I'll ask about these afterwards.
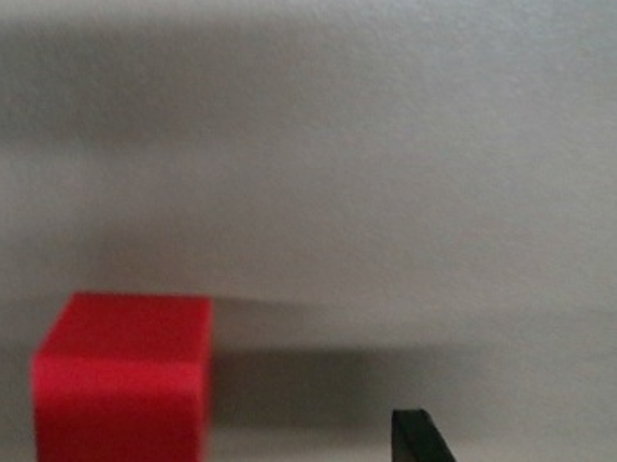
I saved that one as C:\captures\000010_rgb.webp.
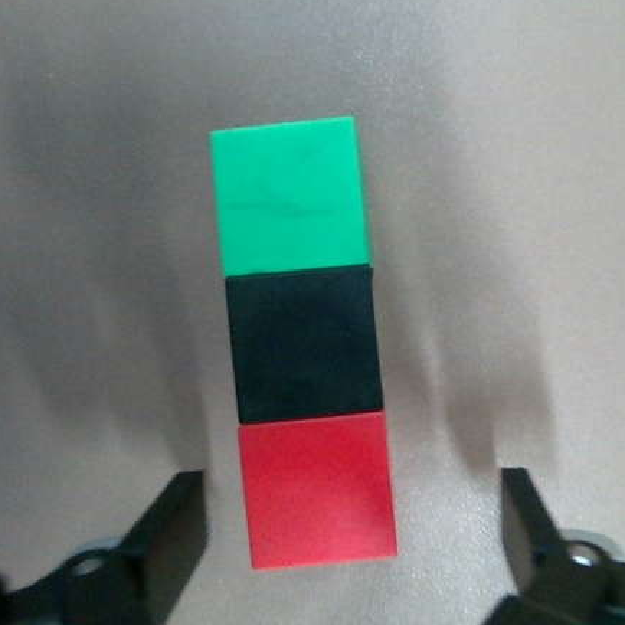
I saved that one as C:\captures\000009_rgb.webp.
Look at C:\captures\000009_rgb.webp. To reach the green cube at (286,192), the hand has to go left.
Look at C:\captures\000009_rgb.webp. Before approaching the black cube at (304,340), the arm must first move 0.4 in to the left and 2.0 in up.
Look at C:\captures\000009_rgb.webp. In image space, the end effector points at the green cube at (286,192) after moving up.
